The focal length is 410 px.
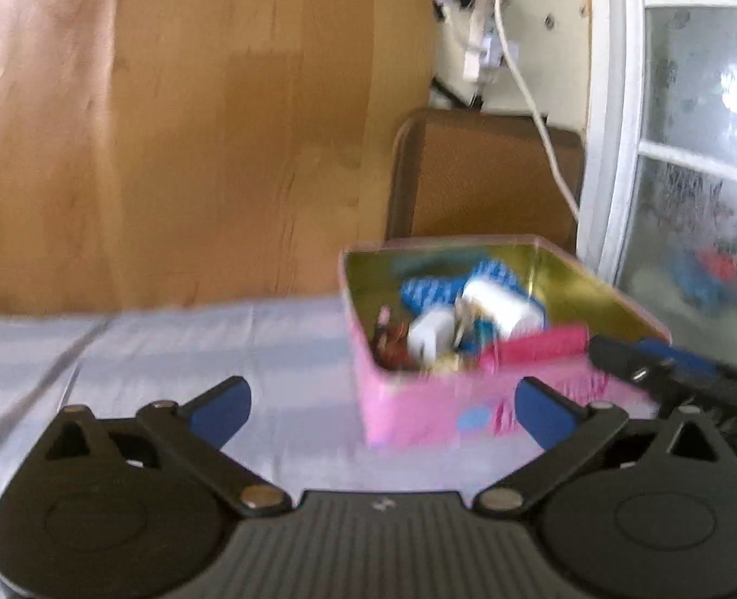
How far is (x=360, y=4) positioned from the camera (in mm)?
399

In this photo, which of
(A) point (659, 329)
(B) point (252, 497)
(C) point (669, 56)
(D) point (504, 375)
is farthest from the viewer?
(C) point (669, 56)

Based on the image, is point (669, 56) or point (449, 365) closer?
point (449, 365)

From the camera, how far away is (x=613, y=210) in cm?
61.0

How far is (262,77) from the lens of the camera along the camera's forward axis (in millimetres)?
408

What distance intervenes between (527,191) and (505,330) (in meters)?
0.29

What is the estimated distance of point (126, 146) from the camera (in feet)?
1.28

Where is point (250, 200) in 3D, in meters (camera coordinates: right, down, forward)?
(-0.147, -0.122, 0.478)

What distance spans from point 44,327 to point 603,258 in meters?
0.92

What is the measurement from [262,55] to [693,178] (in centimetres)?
63.1

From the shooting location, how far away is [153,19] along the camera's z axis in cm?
33.3

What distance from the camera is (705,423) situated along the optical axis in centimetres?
6.8

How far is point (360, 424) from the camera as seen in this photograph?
0.32 m

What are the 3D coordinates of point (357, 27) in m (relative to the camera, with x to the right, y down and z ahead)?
(-0.016, -0.328, 0.411)

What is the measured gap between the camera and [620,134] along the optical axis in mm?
555

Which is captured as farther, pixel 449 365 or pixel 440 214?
pixel 440 214

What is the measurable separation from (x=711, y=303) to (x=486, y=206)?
0.40m

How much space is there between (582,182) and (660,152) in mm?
157

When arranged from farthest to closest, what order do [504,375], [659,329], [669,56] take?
1. [669,56]
2. [659,329]
3. [504,375]

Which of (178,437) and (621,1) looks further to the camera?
(621,1)

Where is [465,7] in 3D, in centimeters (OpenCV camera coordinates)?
(12.7, -39.0, 42.8)

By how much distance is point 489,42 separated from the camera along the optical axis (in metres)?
0.41

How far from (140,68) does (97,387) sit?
0.35 meters
